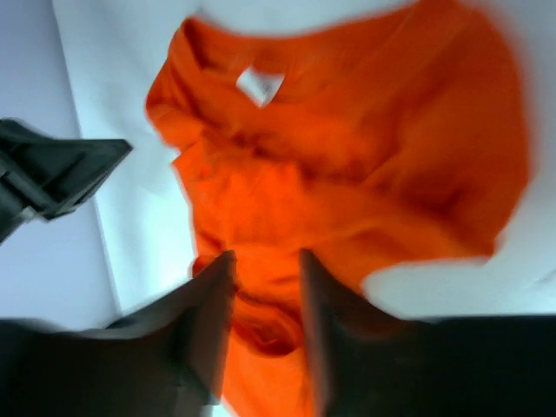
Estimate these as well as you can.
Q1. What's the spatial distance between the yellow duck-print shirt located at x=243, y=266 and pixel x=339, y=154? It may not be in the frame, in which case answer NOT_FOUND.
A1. NOT_FOUND

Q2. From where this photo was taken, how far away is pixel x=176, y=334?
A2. around 0.062 m

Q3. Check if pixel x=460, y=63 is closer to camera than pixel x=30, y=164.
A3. yep

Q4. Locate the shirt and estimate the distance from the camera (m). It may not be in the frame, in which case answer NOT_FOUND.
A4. x=365, y=156, 0.186 m

